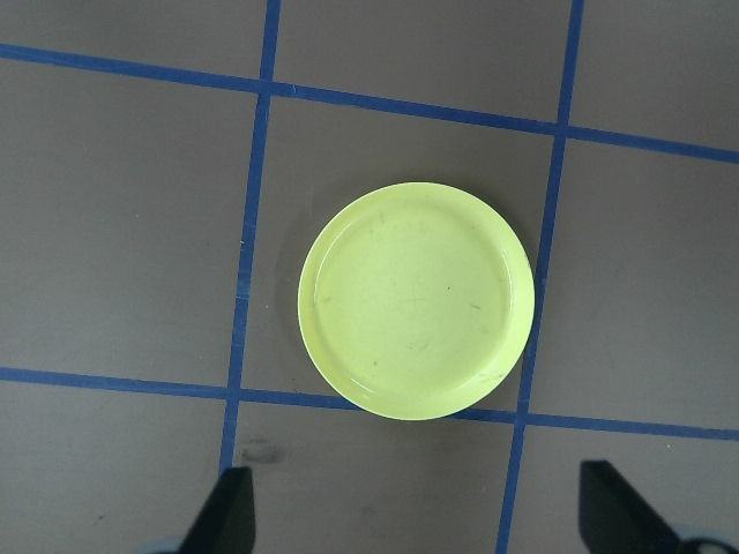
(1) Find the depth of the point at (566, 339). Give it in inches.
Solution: 17.6
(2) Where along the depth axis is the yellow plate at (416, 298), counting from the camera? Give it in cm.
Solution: 42.7
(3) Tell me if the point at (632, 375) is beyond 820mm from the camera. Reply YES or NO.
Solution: NO.
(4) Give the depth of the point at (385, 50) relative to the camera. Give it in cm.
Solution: 40.8
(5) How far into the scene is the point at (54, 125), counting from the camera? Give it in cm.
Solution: 39.0
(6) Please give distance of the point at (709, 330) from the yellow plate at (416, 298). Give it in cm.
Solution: 25.9
